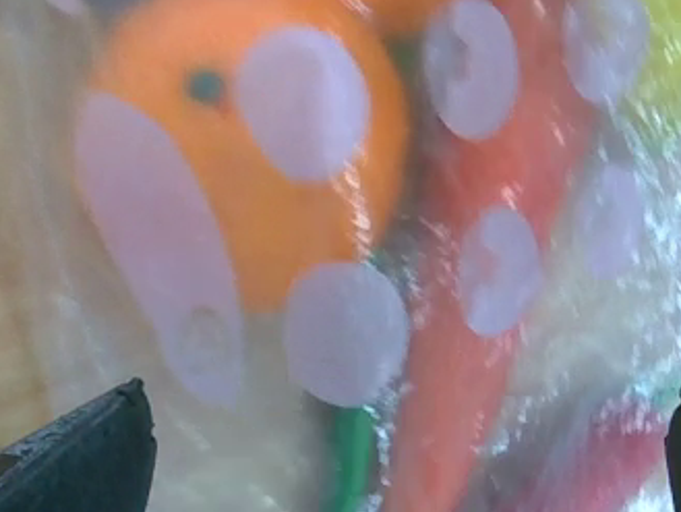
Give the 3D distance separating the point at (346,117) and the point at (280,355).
4.9 centimeters.
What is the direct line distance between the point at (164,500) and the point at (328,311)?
8.6 centimeters.
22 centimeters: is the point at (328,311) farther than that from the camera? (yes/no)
No.
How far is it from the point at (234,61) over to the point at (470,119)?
4.6 centimeters.
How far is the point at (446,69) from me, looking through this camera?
16.8 centimeters.
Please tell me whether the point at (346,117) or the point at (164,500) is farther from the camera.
The point at (164,500).
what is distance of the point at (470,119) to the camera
17.3 centimeters.
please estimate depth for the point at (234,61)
15.9 centimeters.
